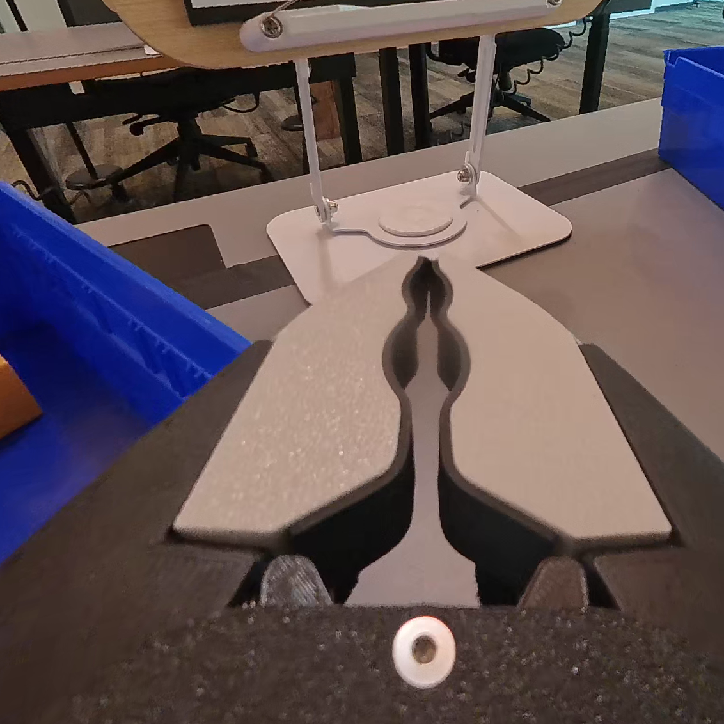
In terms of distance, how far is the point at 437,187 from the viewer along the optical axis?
0.467m

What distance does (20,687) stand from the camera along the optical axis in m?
0.059

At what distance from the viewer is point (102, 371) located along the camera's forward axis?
12.68 inches

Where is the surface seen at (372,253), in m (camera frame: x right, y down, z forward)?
(0.011, -0.088, 0.396)

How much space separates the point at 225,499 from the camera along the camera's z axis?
0.239ft

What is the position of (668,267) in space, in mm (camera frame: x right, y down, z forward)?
(225, -70, 342)

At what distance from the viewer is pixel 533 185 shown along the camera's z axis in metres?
0.463

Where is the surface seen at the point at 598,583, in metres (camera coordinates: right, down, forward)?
(0.028, 0.025, 0.060)

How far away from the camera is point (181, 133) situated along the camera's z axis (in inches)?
84.69

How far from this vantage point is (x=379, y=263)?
0.385m

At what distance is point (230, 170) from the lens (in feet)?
8.029

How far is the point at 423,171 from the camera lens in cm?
51.6
